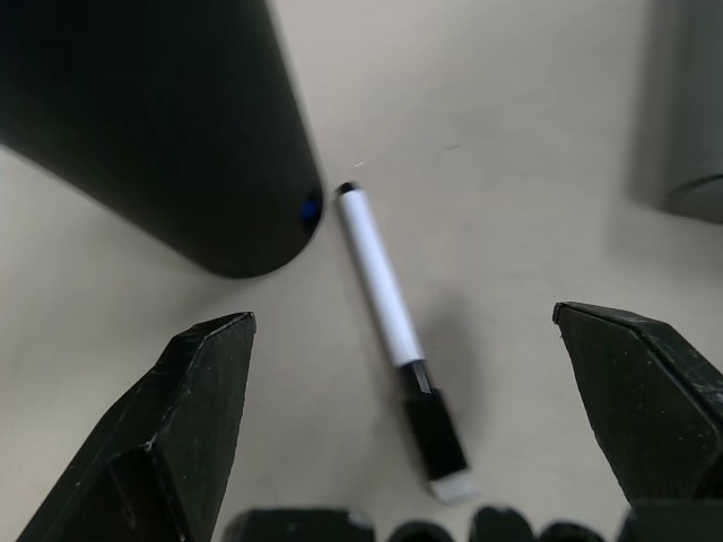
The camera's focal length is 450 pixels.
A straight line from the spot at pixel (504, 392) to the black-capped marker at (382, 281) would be 49mm long.
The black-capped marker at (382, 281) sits 144mm from the camera.
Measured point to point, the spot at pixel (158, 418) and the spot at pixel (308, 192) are 99mm apart.
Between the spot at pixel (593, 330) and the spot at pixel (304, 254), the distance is 100mm.
